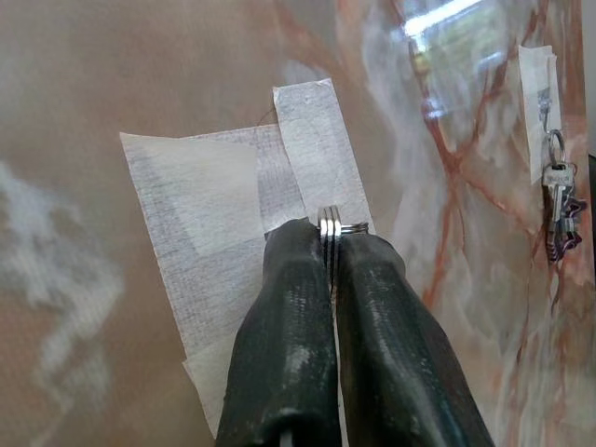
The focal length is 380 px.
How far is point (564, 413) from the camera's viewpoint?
1.291 feet

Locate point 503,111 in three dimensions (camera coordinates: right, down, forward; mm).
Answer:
(143, -76, 261)

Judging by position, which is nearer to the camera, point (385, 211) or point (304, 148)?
point (304, 148)

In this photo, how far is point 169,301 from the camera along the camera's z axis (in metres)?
0.11

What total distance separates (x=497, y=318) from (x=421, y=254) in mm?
116

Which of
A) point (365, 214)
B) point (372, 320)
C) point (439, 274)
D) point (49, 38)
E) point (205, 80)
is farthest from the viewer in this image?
point (439, 274)

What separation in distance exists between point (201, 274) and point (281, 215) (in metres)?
0.04

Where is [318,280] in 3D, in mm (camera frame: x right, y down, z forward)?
(4, 12, 73)

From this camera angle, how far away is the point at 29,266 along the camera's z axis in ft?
0.28

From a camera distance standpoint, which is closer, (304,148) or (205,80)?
(205,80)

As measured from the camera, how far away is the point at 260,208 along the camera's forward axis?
127 mm

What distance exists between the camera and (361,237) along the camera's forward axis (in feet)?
0.33

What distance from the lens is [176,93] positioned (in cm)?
10.8

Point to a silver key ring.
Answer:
(332,224)

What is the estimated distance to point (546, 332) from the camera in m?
0.34

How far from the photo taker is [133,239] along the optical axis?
0.10 m

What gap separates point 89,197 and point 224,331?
0.06m

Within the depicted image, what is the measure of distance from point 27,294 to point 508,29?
12.46 inches
